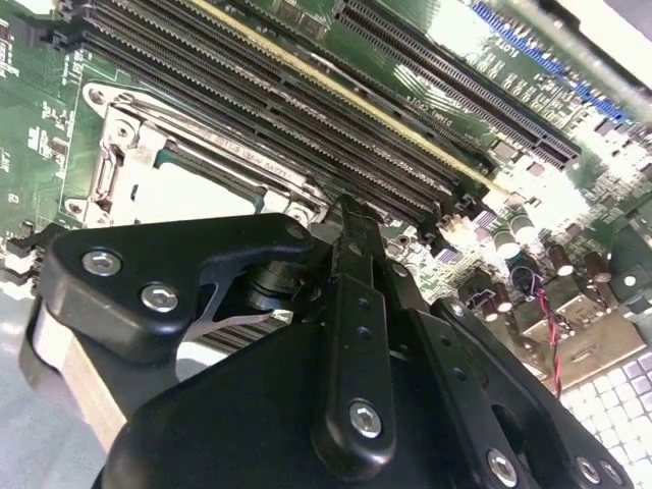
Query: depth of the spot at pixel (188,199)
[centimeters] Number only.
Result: 15.5
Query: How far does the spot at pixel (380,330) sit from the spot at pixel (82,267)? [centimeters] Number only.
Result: 5.7
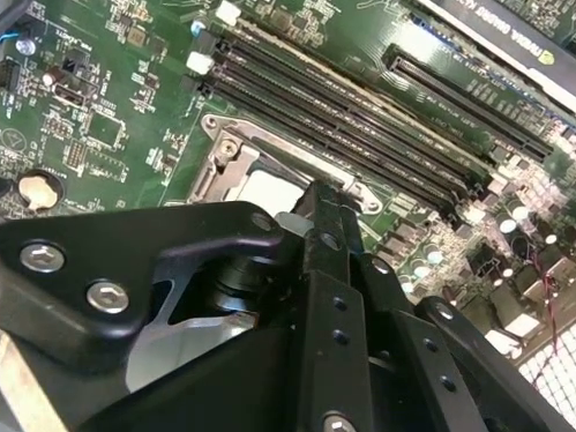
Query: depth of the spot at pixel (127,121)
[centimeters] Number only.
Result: 22.6
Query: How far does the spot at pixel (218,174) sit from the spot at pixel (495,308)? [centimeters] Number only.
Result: 17.7
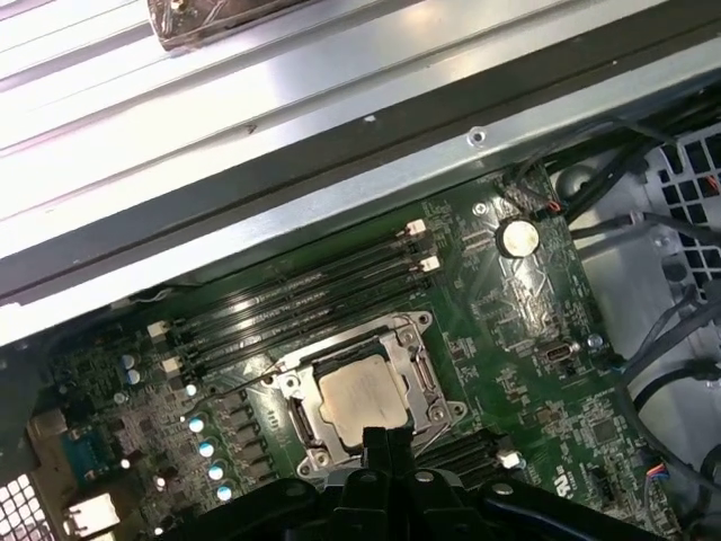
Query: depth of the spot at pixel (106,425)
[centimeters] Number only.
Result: 25.2
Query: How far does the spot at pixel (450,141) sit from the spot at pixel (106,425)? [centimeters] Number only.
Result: 25.0
